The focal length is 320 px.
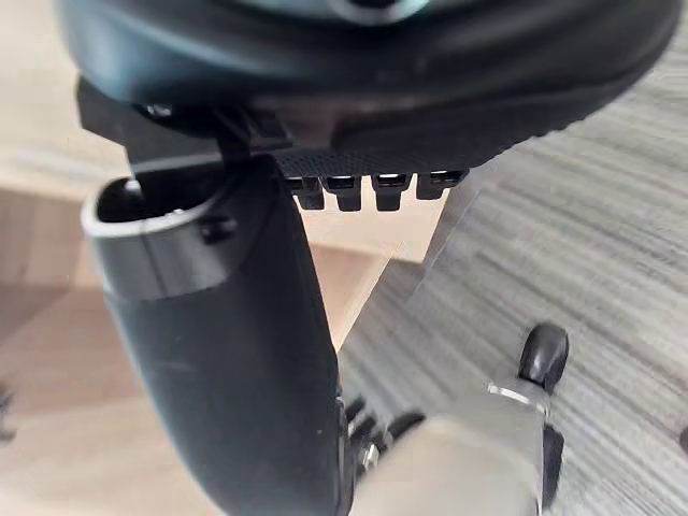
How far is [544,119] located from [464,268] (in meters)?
0.694

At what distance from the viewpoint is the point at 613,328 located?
543 mm

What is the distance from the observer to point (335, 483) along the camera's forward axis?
0.081 metres

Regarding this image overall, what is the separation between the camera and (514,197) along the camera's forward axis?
65.7 centimetres

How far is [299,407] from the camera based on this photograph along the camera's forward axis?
6.5 cm

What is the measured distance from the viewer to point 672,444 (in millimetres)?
480

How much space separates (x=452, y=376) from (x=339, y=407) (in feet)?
2.275

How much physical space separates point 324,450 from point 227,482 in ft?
0.069

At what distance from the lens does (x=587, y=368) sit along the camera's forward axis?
0.561m

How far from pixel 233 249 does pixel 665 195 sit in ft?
2.309

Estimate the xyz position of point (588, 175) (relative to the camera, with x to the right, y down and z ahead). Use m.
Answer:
(0.425, -0.155, 0.581)

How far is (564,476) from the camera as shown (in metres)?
0.569

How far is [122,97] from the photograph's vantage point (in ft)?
0.148

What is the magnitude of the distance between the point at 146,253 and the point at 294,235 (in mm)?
24

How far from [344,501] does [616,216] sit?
661 millimetres

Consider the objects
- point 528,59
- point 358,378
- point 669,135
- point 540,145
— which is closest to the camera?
point 528,59

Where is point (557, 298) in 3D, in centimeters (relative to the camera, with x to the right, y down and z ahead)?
(37.9, 6.7, 59.7)

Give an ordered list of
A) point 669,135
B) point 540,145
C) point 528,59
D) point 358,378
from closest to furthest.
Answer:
1. point 528,59
2. point 669,135
3. point 540,145
4. point 358,378

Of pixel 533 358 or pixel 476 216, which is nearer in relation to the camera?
pixel 533 358

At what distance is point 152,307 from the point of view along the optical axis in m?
0.050

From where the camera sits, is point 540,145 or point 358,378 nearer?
point 540,145

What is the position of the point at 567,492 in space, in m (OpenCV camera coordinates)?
(0.380, 0.408, 0.565)

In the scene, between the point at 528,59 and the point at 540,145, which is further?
the point at 540,145
